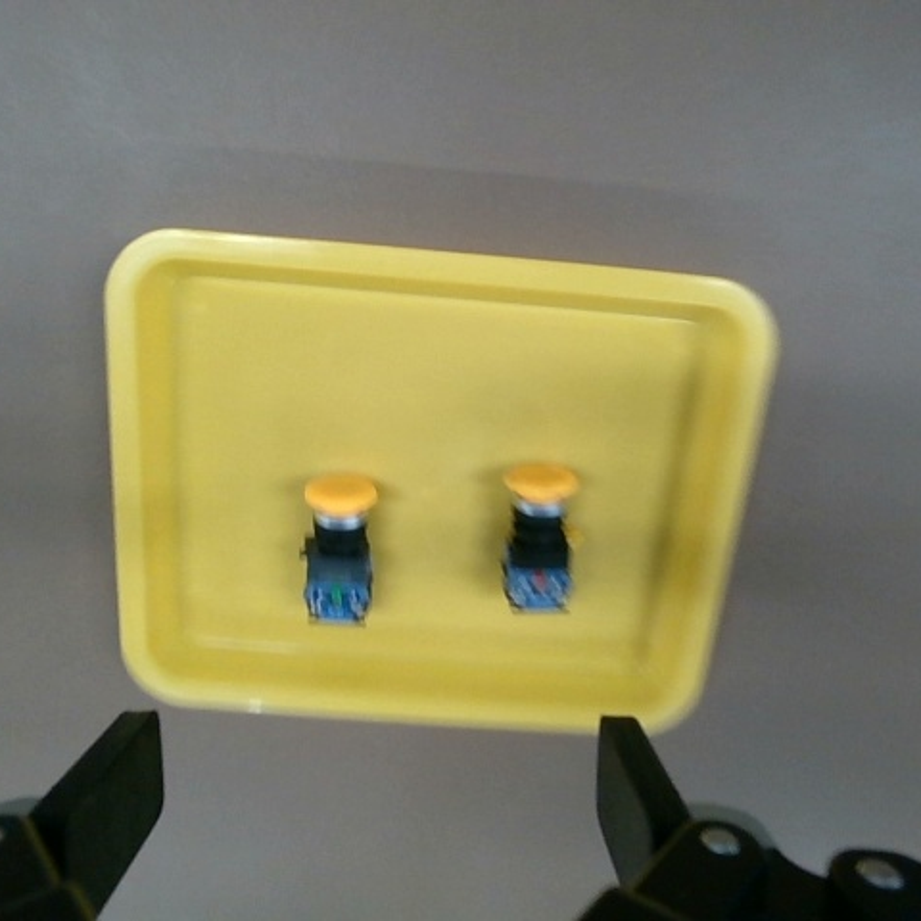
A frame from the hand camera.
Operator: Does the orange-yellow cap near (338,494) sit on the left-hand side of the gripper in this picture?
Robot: yep
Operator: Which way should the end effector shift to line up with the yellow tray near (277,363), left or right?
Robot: left
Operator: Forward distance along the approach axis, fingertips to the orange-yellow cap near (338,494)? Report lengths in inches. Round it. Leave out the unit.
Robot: 9
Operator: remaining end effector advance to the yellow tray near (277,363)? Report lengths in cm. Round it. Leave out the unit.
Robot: 24
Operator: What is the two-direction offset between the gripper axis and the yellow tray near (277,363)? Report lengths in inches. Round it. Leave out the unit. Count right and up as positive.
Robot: -3, 3
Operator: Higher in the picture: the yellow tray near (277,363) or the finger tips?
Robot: the yellow tray near (277,363)
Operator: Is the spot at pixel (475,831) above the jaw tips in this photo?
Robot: nope
